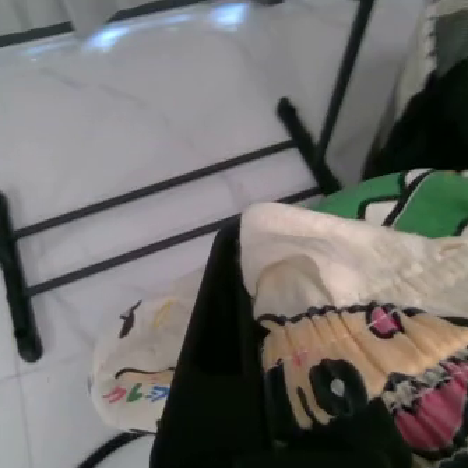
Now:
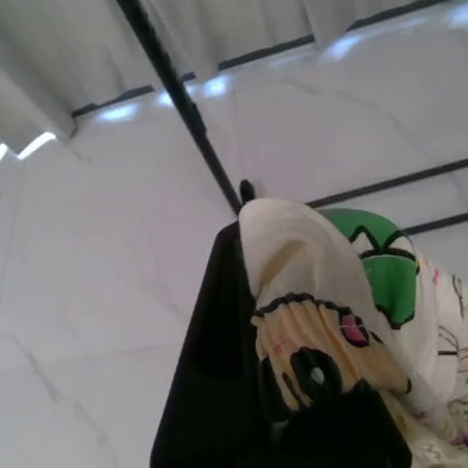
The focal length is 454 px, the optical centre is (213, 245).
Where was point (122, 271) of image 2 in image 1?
out of view
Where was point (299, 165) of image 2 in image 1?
[61, 169]
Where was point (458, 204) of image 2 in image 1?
[231, 205]
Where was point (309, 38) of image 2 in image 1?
[68, 26]
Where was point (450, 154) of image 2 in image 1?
[220, 153]
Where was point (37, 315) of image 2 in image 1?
out of view
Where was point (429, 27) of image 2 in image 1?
[193, 25]
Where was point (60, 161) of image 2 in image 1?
out of view
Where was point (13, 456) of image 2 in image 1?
out of view
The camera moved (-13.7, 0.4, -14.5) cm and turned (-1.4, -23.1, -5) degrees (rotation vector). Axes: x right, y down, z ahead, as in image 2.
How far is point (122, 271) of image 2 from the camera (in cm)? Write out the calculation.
Match in image 1: out of view, so can't triangulate
Estimated depth: about 129.7 cm
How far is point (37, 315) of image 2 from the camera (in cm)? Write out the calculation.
Match in image 1: out of view, so can't triangulate
Estimated depth: about 132.3 cm
